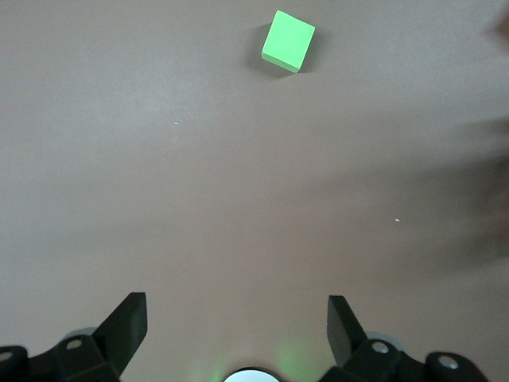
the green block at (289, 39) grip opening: 5.9 centimeters
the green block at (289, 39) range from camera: 43.7 centimeters
